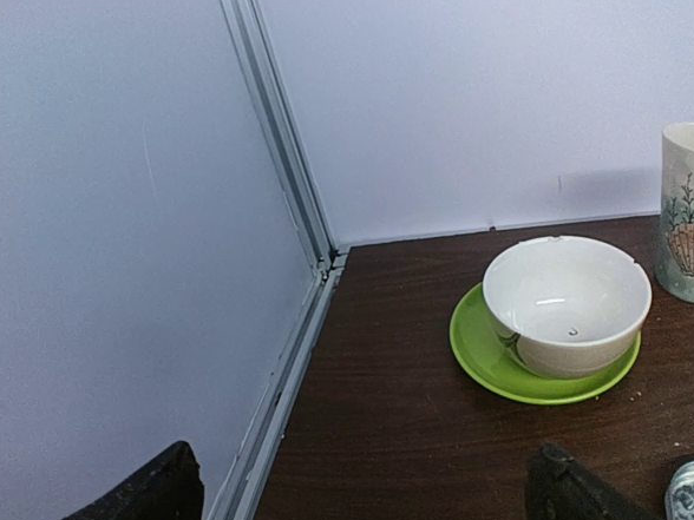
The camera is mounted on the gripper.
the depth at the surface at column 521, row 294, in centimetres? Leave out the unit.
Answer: 27.9
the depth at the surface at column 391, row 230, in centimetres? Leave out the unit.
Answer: 50.7
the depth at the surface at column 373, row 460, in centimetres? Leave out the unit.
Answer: 24.1
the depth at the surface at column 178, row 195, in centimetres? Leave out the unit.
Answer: 28.6
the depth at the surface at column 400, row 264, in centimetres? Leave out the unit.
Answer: 43.8
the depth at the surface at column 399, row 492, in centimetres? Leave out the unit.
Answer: 21.5
